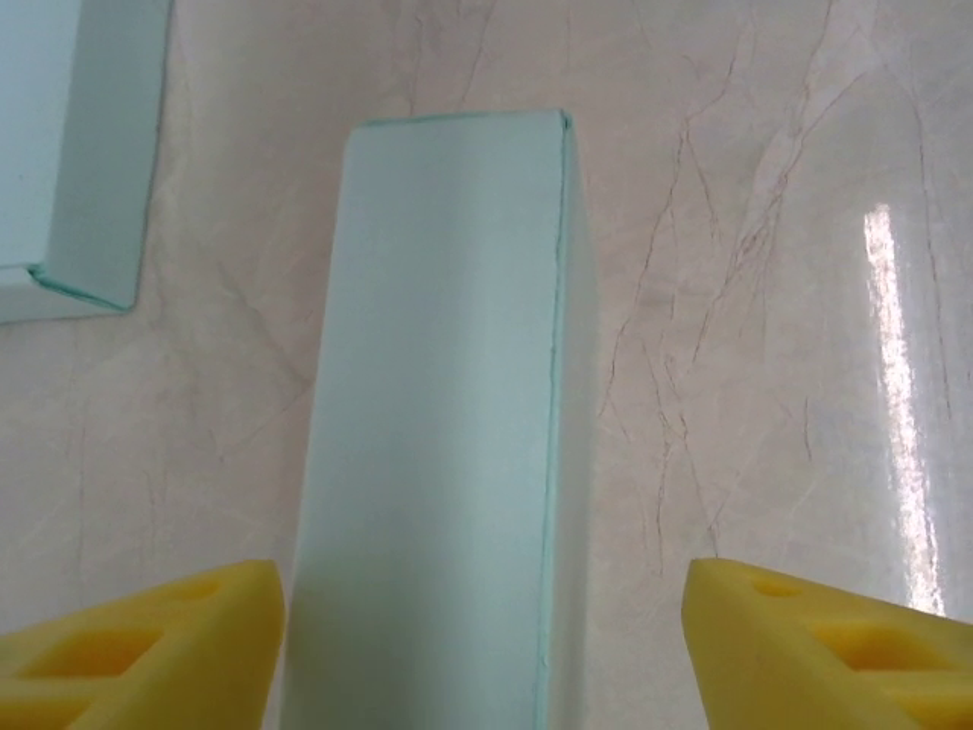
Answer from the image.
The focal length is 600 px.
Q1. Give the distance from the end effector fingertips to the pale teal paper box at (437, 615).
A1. 0.4 in

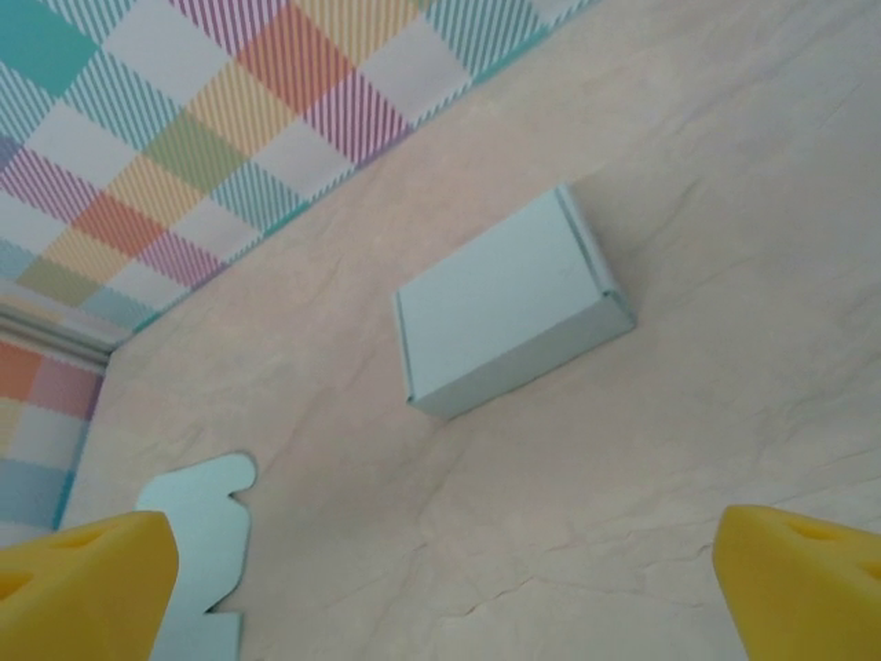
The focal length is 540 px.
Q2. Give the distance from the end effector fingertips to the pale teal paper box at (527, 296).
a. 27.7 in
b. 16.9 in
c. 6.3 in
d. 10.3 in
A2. d

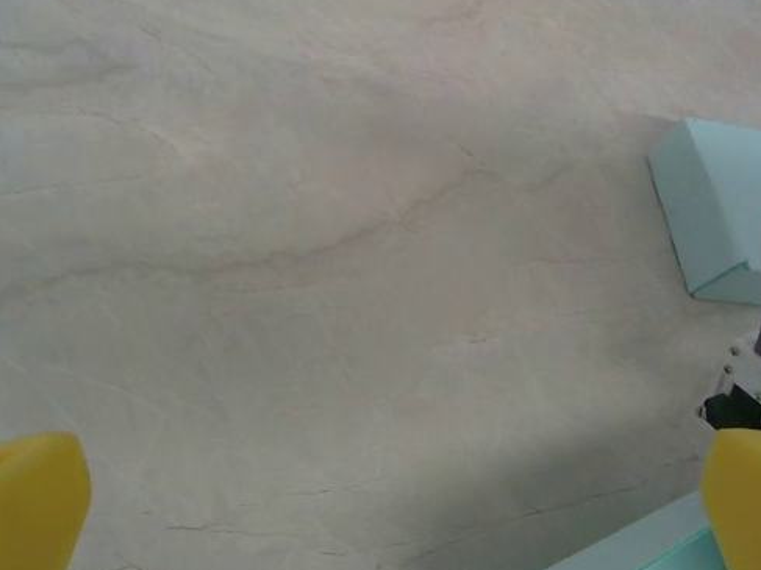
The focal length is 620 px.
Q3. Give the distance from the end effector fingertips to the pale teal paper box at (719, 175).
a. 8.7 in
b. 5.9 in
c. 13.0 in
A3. c

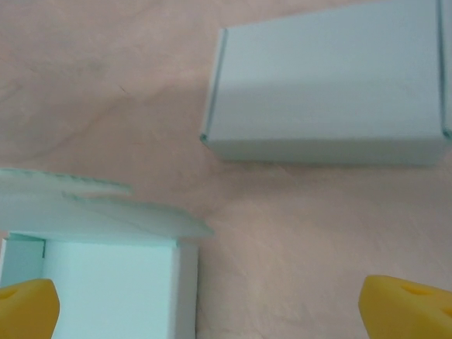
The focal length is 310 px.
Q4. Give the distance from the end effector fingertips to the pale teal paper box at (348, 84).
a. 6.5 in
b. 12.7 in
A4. a

